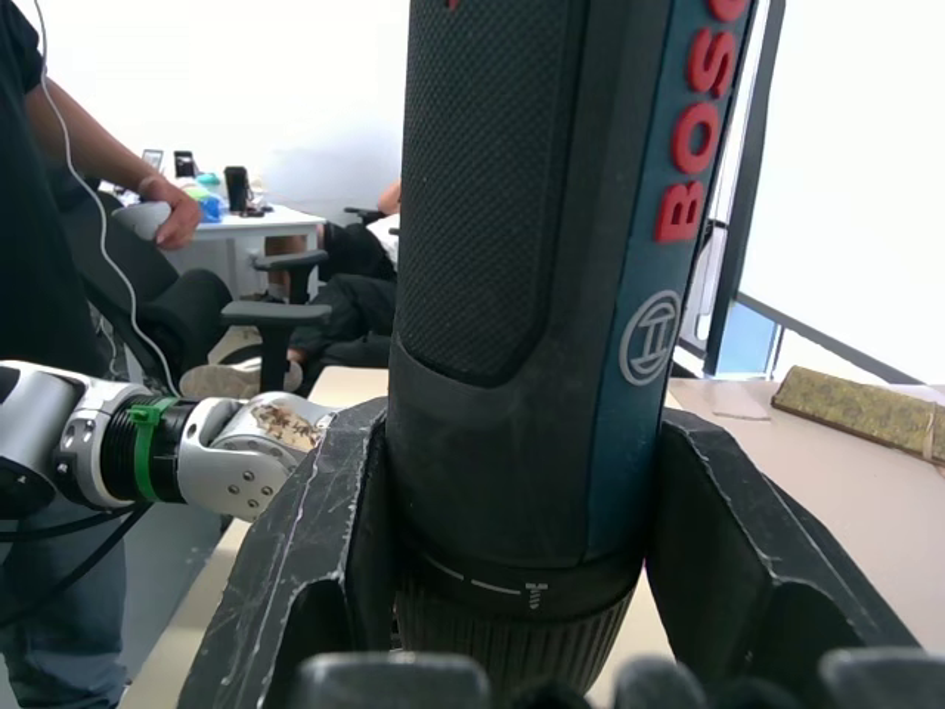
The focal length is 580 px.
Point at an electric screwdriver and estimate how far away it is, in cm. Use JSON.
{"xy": [566, 124], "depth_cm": 5.5}
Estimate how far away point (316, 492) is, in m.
0.067
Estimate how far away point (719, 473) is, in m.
0.068
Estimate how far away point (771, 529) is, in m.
0.061
